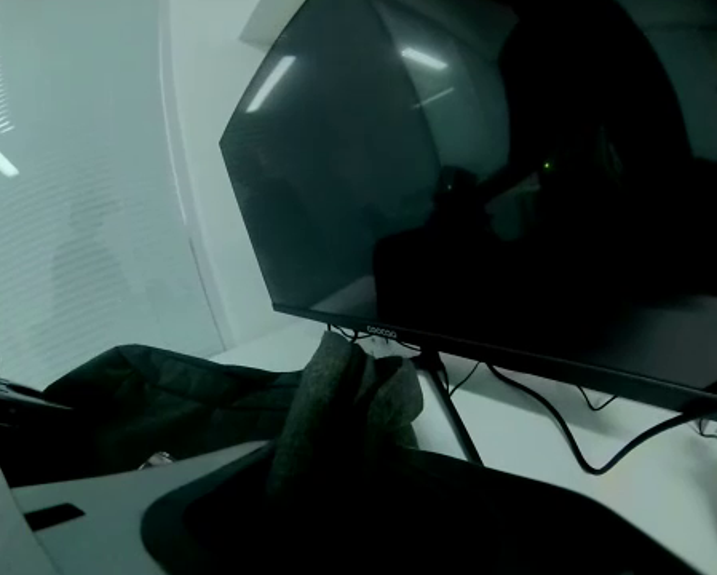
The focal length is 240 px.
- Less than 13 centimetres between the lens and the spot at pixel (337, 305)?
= No
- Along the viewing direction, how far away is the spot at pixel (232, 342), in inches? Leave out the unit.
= 23.8
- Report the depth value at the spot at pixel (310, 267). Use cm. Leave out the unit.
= 32.8
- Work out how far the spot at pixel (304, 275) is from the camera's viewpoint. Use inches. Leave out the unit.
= 13.8
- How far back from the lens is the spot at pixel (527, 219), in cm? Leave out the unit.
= 13.6
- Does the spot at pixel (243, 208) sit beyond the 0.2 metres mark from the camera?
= Yes
